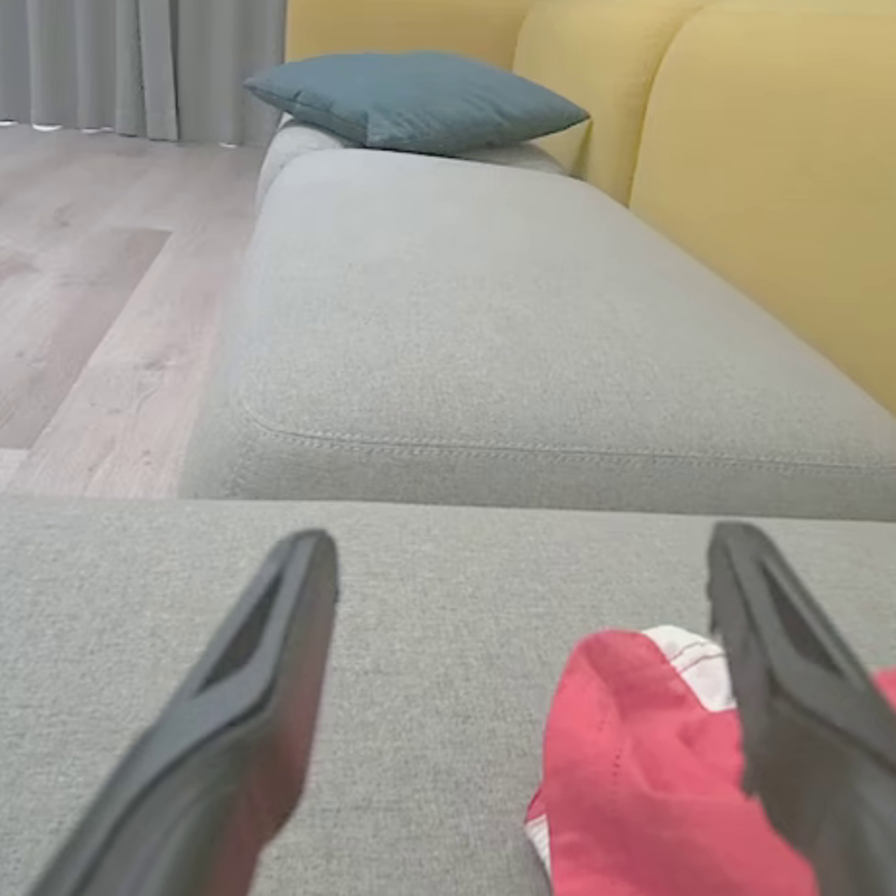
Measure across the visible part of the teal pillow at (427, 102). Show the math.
Physical size: about 57.2 cm
Edge pixels: (265, 102), (570, 102)
Apparent size = 570 - 265 = 305 px
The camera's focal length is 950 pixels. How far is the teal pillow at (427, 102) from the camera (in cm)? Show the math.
Depth = focal length * physical size / apparent size = 950 * 57.2 / 305 = 178.2 cm
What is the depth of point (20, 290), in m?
1.762
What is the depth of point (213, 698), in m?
0.081
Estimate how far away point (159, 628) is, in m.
0.342
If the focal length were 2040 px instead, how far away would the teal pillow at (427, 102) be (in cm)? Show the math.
Depth = focal length * physical size / apparent size = 2040 * 57.2 / 305 = 382.6 cm
